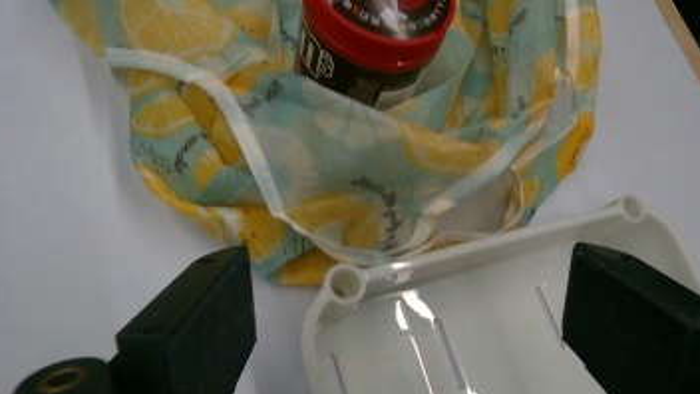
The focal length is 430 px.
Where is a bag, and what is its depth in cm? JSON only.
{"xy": [323, 180], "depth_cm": 17.1}
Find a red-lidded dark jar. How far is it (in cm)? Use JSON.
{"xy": [368, 40], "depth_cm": 17.0}
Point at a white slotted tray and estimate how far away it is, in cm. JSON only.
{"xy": [456, 393], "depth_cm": 20.4}
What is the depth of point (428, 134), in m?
0.165
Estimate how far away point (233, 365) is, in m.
0.084
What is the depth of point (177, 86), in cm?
17.3
